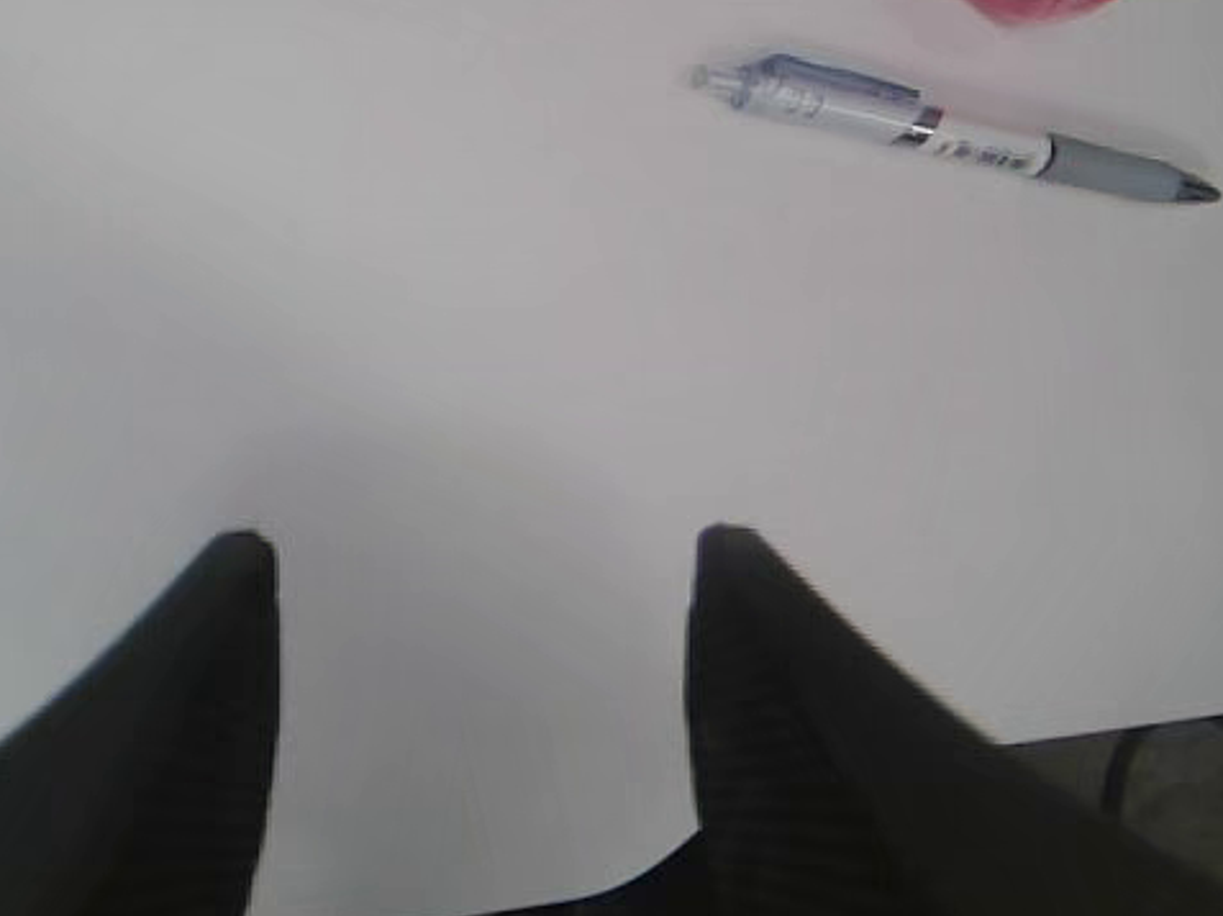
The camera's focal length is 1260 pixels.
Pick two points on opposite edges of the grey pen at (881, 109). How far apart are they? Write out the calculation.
Actual size ≈ 14.2 cm
Endpoints: (697, 68), (1210, 184)
Size in pixels = √((1210 − 697)² + (184 − 68)²) = 526 px
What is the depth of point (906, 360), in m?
0.328
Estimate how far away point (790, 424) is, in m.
0.323
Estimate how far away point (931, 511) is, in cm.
33.4
